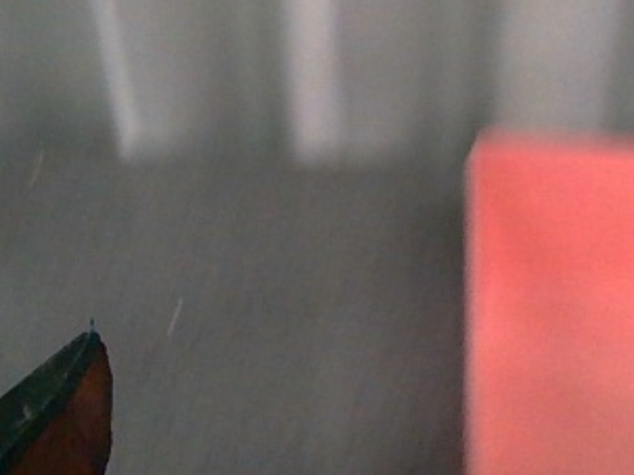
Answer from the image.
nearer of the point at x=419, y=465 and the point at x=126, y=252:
the point at x=419, y=465
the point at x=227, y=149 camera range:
55.2 centimeters
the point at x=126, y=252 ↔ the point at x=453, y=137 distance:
21.7 centimeters
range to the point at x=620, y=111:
58.6 centimeters
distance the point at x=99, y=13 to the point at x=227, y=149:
14.5 centimeters
